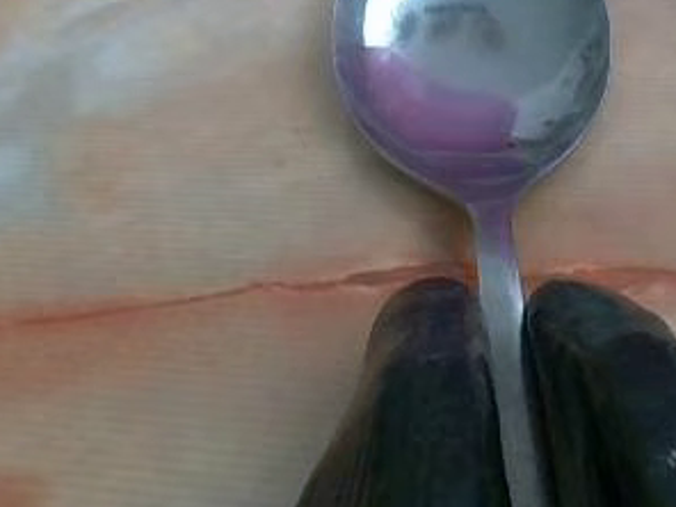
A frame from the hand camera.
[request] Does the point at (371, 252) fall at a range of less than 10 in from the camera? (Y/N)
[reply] Y
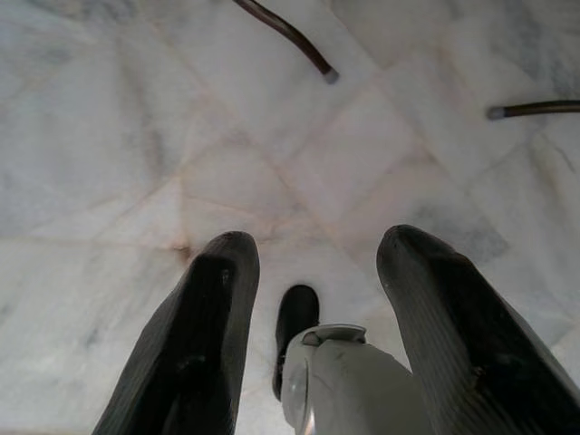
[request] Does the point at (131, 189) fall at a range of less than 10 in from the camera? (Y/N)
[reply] N
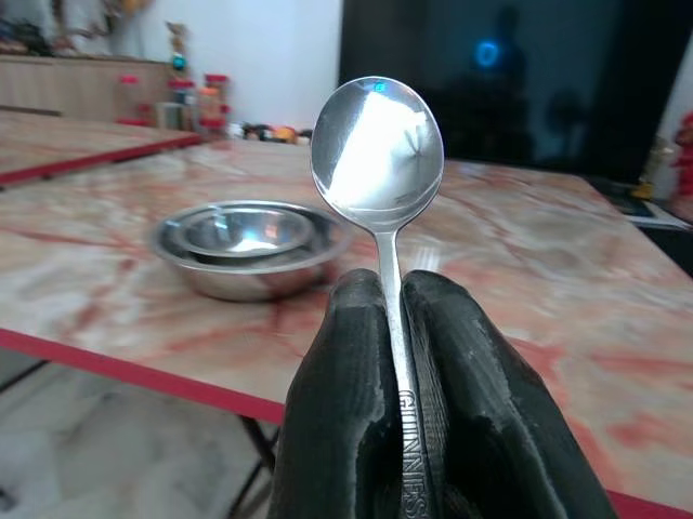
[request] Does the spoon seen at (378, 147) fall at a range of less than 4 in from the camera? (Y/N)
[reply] N
